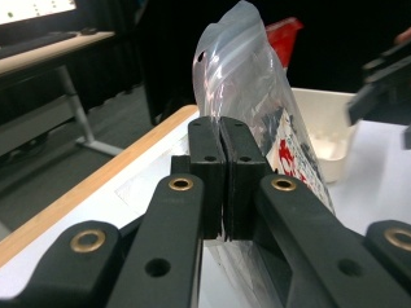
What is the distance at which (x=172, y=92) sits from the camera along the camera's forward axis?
1.606m

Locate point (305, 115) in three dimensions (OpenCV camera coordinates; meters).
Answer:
(0.183, -0.070, 0.523)

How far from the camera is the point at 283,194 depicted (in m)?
0.074

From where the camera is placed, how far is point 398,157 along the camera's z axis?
46.8 centimetres

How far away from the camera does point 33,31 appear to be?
5.159ft

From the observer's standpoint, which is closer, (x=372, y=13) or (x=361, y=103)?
(x=361, y=103)

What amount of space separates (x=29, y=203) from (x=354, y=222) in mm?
1669

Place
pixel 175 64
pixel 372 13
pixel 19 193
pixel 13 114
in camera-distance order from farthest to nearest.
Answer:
pixel 13 114 > pixel 19 193 > pixel 175 64 > pixel 372 13

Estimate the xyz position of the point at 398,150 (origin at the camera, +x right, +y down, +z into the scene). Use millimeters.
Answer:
(325, -6, 481)

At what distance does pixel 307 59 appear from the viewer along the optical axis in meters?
0.916

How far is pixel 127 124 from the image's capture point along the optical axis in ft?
7.182

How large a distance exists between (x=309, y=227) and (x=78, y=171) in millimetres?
1878

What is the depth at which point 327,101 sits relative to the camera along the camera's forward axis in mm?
489

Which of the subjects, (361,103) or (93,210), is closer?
(361,103)

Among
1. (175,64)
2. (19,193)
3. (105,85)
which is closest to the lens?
(175,64)

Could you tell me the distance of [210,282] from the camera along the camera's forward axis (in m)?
0.320

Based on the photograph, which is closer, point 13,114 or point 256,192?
point 256,192

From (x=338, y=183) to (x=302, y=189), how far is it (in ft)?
1.309

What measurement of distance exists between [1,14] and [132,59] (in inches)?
53.87

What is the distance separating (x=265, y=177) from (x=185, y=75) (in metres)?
1.489

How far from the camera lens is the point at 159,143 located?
0.596 m

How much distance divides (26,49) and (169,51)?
668 mm

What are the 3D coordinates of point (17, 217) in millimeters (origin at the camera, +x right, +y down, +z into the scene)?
(-993, 339, 1445)
